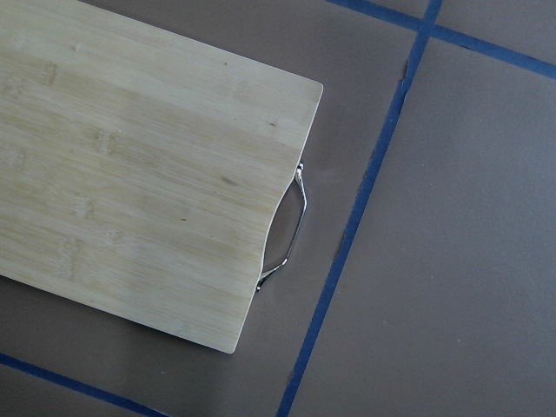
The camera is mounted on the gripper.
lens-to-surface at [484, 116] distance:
334 millimeters.
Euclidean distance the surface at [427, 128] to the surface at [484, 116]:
47 millimeters.
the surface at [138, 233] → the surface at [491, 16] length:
341 millimeters.
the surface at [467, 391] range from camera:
355 millimeters.
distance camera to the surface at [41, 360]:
361 millimeters.
